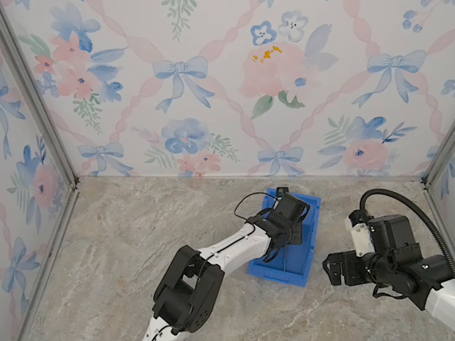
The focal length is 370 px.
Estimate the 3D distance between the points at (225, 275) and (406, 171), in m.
0.896
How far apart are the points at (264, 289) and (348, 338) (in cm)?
23.4
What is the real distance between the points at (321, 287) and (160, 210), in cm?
52.5
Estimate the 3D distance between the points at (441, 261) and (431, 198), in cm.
74.7
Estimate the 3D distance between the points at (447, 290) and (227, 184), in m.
0.777
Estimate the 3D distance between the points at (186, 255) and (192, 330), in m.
0.128
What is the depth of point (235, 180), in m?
1.224
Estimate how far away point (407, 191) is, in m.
1.197
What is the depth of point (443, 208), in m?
1.199
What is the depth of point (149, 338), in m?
0.650
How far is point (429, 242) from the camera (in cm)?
107.4
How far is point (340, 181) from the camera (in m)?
1.226
